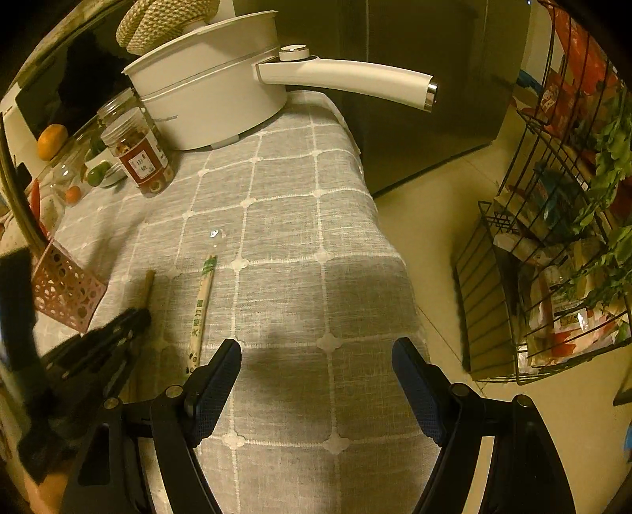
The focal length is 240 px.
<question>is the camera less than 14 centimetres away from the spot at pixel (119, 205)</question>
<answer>no</answer>
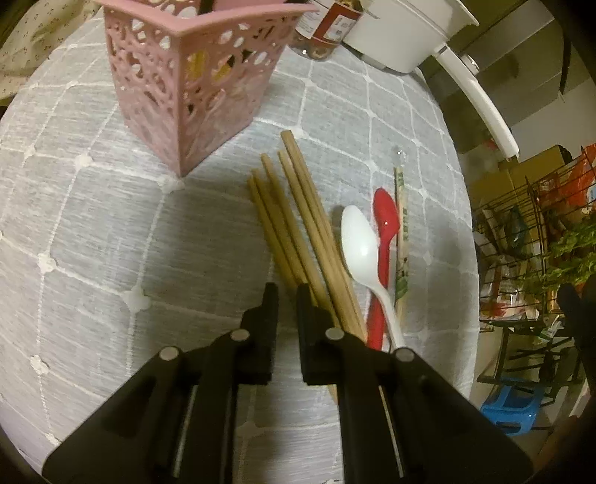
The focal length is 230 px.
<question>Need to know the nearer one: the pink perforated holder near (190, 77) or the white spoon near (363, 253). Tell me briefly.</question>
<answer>The closer one is the pink perforated holder.</answer>
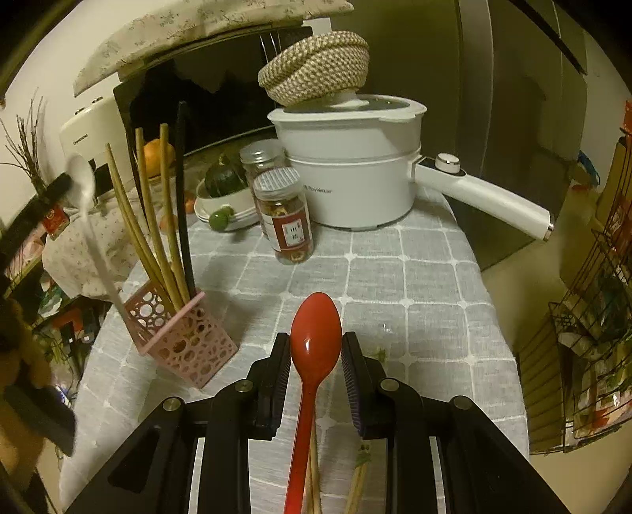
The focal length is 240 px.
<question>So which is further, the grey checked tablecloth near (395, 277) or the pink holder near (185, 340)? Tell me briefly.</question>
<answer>The farther one is the grey checked tablecloth.</answer>
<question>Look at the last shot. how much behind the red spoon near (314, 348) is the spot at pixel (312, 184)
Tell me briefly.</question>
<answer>Looks like 19.3 centimetres.</answer>
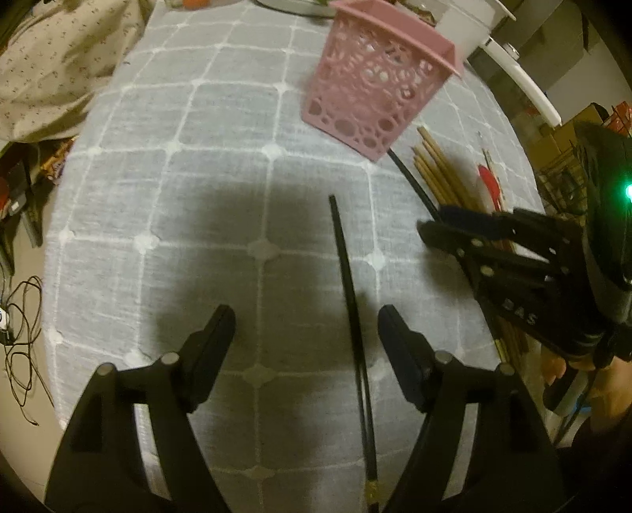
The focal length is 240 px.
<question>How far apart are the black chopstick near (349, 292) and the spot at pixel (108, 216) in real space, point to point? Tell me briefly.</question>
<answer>approx 16.1 centimetres</answer>
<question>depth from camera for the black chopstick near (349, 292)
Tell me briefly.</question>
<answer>The black chopstick near (349, 292) sits about 13.9 centimetres away.</answer>
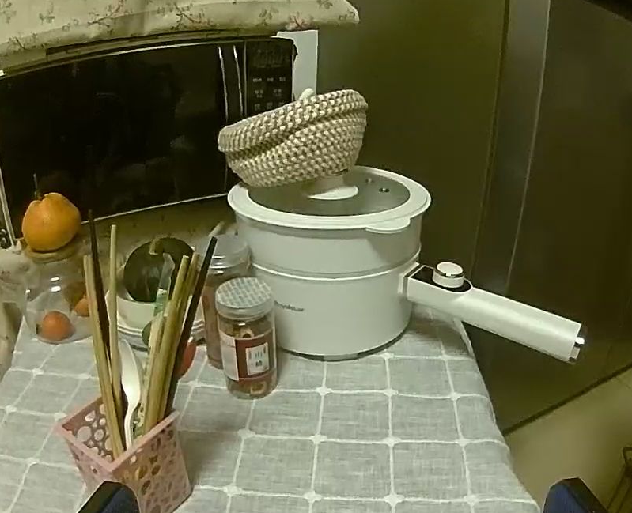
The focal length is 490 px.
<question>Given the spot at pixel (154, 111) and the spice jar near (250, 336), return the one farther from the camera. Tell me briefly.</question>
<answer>That would be the spot at pixel (154, 111).</answer>
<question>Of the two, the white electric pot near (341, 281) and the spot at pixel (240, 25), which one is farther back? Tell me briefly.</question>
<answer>Farther: the spot at pixel (240, 25)</answer>
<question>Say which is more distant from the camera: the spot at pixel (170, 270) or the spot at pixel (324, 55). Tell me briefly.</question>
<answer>My answer is the spot at pixel (324, 55).</answer>
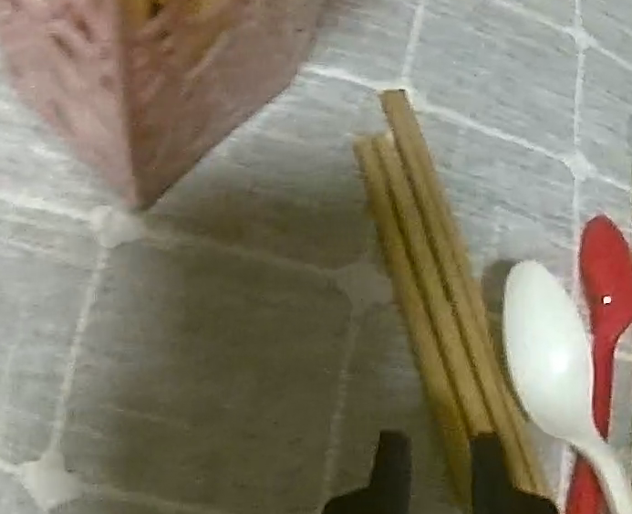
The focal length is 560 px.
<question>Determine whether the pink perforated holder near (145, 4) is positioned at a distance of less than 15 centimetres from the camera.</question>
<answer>yes</answer>
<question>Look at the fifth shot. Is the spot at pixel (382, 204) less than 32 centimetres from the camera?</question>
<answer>no</answer>
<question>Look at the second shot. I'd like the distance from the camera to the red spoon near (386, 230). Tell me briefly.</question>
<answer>Estimated at 16.5 centimetres.</answer>
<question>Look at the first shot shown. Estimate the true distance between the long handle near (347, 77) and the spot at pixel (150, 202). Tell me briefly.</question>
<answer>About 27.7 centimetres.</answer>
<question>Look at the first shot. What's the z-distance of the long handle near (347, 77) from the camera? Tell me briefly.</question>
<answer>17.8 centimetres from the camera.</answer>
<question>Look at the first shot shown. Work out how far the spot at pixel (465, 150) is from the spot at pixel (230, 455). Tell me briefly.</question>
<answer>It comes to 99.3 centimetres.</answer>
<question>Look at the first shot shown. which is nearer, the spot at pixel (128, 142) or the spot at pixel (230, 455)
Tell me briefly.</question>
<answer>The spot at pixel (230, 455), it seems.</answer>
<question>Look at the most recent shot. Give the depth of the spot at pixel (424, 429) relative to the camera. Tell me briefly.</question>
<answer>Estimated at 14.6 centimetres.</answer>
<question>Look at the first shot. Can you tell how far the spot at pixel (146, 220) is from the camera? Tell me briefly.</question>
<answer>Roughly 23.8 centimetres from the viewpoint.</answer>
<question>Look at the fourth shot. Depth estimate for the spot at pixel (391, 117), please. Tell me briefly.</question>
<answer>It's about 12.8 centimetres away.</answer>
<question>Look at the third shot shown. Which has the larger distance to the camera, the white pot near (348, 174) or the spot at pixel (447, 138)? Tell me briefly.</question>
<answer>The spot at pixel (447, 138) is further.</answer>
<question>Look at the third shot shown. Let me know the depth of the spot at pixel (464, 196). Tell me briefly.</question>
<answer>The camera is 25.1 centimetres from the spot at pixel (464, 196).</answer>
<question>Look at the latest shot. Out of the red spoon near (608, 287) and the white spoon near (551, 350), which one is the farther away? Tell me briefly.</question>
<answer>That's the red spoon.</answer>
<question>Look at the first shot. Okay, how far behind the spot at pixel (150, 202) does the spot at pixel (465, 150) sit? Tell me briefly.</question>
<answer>The spot at pixel (465, 150) sits 41.7 centimetres further back.</answer>
